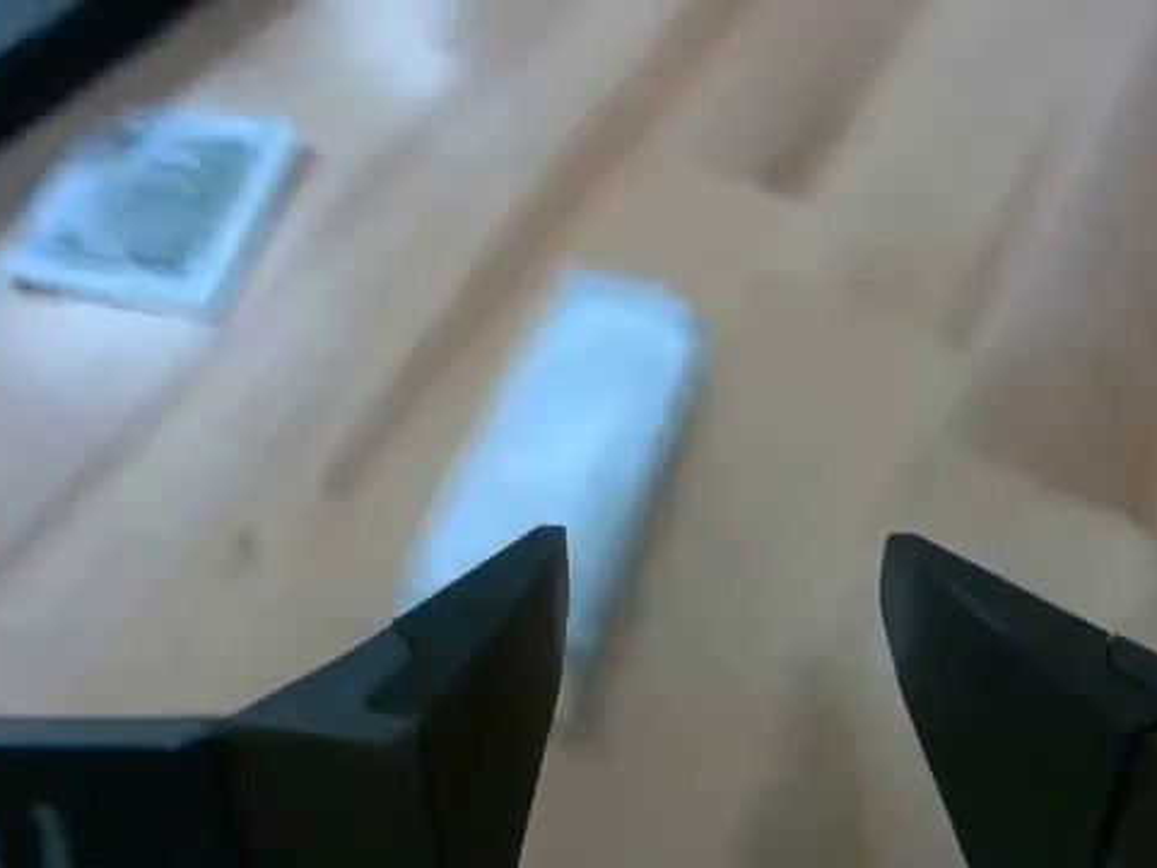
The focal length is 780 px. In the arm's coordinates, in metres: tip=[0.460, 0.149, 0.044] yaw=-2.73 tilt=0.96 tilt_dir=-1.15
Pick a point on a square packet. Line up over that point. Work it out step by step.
Square packet: pixel (155, 206)
Where the gripper would land: (730, 649)
Offset right in the image ≈ -0.132 m
Offset up in the image ≈ 0.103 m
Image right, in the arm's axes = (cos(yaw), sin(yaw)) = (cos(-2.73), sin(-2.73)) = (-0.916, -0.400)
Image up, in the arm's axes = (-sin(yaw), cos(yaw)) = (0.400, -0.916)
Move = offset right * image right + offset up * image up = -0.132 * (-0.916, -0.400) + 0.103 * (0.400, -0.916) = (0.162, -0.042) m
New position = tip + move = (0.460, 0.149) + (0.162, -0.042) = (0.622, 0.107) m
Distance to move = sqrt(0.162^2 + (-0.042)^2) = 0.167 m
Lined up before moving (within 0.02 m)? 0.167 >= 0.02, so no
